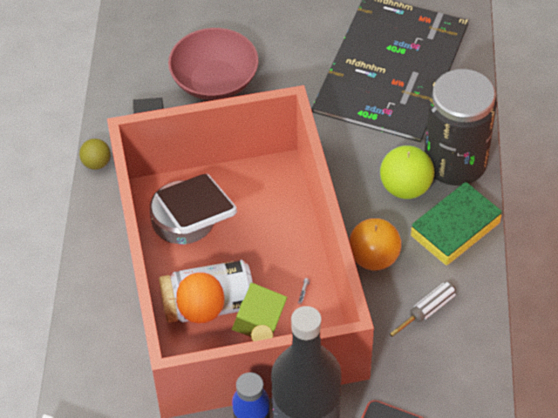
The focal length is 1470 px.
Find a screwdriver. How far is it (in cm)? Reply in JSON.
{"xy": [429, 305], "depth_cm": 184.6}
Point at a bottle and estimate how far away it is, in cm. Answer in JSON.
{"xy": [306, 373], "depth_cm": 155.8}
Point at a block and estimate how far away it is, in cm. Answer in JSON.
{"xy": [259, 310], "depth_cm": 176.5}
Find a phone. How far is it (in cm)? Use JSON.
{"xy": [195, 203], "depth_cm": 185.1}
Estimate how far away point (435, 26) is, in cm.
213.7
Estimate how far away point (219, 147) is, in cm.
197.8
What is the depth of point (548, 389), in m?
2.485
